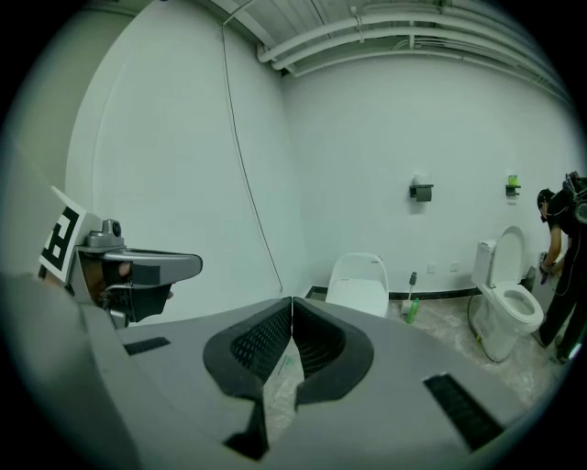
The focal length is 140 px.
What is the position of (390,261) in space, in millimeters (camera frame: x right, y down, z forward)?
(896, 271, 1136)

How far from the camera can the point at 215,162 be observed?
59.9 cm

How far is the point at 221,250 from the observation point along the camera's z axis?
0.62m

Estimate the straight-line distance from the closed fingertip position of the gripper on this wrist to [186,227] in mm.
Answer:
580

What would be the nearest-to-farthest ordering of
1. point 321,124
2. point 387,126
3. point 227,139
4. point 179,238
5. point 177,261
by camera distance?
point 177,261 → point 179,238 → point 227,139 → point 387,126 → point 321,124

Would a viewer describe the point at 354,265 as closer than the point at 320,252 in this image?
Yes

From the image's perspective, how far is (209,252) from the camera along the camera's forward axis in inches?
22.37

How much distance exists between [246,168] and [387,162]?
3.651ft

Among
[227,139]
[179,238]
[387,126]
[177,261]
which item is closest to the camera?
[177,261]

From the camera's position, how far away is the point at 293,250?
1.23 m

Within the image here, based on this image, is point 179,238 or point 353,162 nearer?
point 179,238

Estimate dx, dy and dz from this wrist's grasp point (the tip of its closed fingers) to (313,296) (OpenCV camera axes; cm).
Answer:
(21.7, 66.5, 136.3)

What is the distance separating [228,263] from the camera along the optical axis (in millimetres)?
654

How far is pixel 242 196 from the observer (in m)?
0.76

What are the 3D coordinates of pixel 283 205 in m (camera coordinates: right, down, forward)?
(-0.089, -0.224, 1.133)

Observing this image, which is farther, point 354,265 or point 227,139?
point 354,265

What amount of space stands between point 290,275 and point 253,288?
1.403ft

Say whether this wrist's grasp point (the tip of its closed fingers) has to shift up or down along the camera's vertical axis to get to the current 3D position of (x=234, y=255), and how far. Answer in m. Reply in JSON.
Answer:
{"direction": "down", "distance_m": 0.070}

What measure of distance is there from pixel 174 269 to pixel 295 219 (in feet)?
3.99

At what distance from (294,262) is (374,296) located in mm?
708

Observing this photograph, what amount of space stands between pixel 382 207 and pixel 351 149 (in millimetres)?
576

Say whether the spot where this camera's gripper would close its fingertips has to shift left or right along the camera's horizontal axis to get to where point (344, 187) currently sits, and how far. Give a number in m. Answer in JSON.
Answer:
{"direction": "right", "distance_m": 0.460}

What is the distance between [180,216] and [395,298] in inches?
71.58

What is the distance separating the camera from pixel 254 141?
0.84 m

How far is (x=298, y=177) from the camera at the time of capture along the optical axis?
1.36 metres

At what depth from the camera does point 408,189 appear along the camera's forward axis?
94.2 cm

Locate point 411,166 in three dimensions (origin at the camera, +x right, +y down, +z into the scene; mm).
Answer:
(967, -544, 884)
